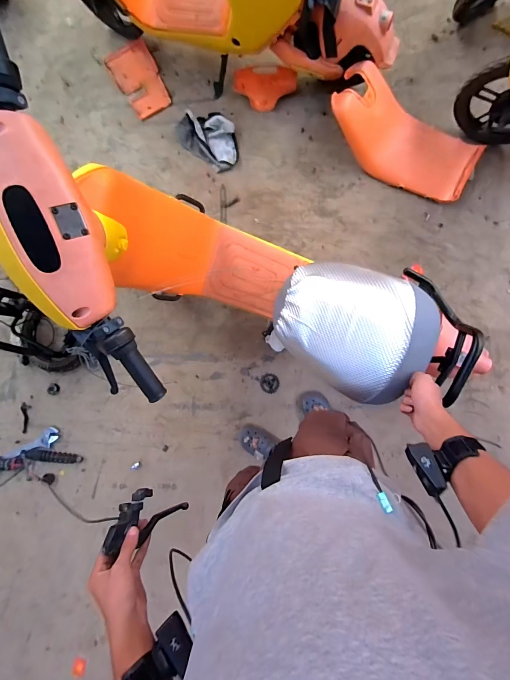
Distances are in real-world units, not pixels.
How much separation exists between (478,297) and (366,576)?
1.39 m

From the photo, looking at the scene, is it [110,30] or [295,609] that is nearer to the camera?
[295,609]

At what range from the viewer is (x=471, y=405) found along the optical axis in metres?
1.28

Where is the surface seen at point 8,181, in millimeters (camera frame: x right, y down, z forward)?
(-339, -217, 430)

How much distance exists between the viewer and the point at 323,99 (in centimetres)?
146.7

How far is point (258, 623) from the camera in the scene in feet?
0.84

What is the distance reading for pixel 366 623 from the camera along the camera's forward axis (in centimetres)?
21.0

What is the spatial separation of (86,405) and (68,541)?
58.7 centimetres

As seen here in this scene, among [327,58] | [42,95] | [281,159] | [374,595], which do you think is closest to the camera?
[374,595]

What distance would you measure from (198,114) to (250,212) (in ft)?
1.78

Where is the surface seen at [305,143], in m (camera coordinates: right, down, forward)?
(0.235, -0.922, 1.469)

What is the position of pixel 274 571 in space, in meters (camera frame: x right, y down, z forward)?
(0.019, 0.223, 0.302)

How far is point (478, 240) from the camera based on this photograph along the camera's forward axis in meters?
1.32

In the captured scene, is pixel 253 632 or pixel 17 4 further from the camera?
pixel 17 4

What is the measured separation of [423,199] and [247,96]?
96.0 centimetres

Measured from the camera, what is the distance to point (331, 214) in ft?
4.66

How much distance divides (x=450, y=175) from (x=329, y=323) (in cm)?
114.7

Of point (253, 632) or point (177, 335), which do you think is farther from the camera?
point (177, 335)

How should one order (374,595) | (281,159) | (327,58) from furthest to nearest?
(281,159)
(327,58)
(374,595)

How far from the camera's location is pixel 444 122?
144.9cm

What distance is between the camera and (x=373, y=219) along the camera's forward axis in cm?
139.3

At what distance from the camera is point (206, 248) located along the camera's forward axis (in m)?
1.16

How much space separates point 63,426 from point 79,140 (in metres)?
1.40
